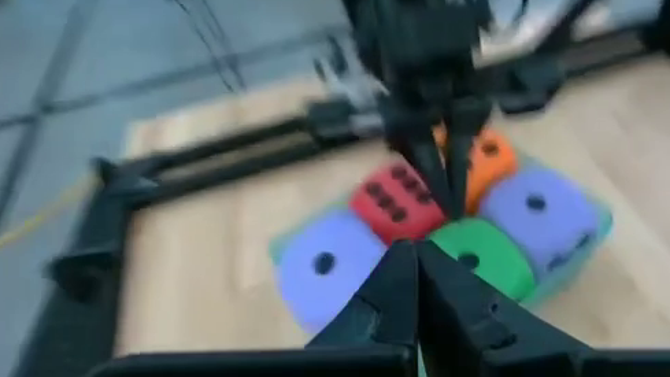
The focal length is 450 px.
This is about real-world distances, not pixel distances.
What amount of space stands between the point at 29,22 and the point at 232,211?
3.134 metres

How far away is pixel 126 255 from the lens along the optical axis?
0.500 meters

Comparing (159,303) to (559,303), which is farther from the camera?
(159,303)

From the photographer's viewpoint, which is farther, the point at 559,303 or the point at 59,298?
the point at 59,298

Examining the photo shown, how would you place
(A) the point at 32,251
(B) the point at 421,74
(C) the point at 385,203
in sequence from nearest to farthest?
(B) the point at 421,74 < (C) the point at 385,203 < (A) the point at 32,251

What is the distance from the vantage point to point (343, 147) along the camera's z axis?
0.534 metres

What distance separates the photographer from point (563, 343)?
5.7 centimetres

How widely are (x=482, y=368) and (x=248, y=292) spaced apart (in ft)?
1.322

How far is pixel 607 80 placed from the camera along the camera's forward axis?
1.685 feet

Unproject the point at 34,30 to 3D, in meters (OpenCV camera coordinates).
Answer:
(-1.790, -0.946, 2.779)

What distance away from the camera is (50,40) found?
2666 millimetres

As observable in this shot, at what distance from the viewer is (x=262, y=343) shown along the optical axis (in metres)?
0.406

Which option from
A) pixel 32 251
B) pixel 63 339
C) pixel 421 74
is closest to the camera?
pixel 421 74

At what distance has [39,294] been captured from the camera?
5.073ft

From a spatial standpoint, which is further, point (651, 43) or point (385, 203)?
point (651, 43)

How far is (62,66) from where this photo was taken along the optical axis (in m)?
2.459

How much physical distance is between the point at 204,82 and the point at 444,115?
6.523 ft

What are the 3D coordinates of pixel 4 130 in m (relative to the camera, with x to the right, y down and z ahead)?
(-1.538, -0.271, 2.193)

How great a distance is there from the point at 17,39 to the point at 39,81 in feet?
1.958

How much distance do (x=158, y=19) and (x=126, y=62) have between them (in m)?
0.390

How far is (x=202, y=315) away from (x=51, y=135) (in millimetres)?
2045

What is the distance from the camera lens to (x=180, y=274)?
47.0cm

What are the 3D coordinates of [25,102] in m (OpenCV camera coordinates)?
(-1.525, -0.428, 2.306)
